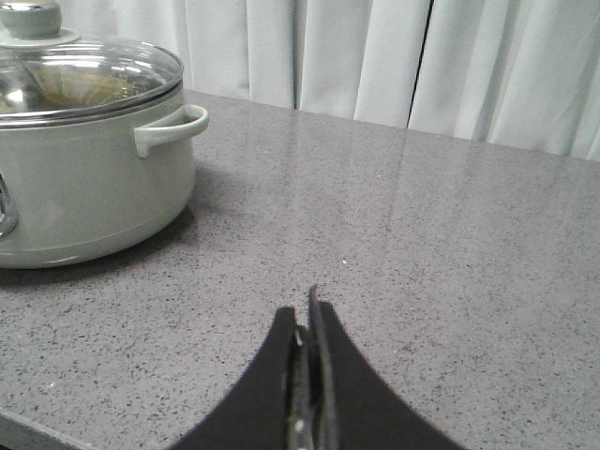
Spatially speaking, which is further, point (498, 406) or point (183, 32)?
point (183, 32)

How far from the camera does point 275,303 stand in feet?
1.232

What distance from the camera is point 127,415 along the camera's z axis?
0.282 meters

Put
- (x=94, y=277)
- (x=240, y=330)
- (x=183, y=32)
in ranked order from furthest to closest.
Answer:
1. (x=183, y=32)
2. (x=94, y=277)
3. (x=240, y=330)

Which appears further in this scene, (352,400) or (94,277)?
(94,277)

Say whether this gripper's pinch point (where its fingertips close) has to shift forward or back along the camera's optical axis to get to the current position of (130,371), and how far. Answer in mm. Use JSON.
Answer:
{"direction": "forward", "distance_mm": 193}

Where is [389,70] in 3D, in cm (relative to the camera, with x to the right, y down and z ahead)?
(14.6, -22.6, 73.0)

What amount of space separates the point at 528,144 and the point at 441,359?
1.639 ft

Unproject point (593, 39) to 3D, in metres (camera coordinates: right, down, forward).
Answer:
(0.397, -0.234, 0.622)

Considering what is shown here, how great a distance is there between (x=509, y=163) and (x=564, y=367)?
38.9 cm

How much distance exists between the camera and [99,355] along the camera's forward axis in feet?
1.046

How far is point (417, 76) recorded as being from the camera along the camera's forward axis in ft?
2.392

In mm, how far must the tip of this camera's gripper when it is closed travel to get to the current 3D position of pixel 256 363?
33

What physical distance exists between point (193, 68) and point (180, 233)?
0.490 metres

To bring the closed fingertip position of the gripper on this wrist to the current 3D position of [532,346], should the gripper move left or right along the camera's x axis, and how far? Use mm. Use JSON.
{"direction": "right", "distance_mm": 176}

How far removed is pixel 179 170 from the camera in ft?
1.373

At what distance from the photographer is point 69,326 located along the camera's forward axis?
1.115ft

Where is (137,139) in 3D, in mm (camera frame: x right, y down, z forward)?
(-124, -58, 359)

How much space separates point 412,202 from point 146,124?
317 millimetres

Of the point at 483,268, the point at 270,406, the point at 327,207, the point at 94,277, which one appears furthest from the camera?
the point at 327,207

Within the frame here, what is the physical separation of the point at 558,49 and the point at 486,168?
0.190m

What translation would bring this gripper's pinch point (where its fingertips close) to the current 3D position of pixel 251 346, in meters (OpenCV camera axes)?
(-0.036, 0.064, 0.218)

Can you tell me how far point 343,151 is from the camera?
664 mm

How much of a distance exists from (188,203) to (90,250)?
5.64 inches

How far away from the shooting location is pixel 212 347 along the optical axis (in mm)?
332

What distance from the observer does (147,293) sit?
1.231ft
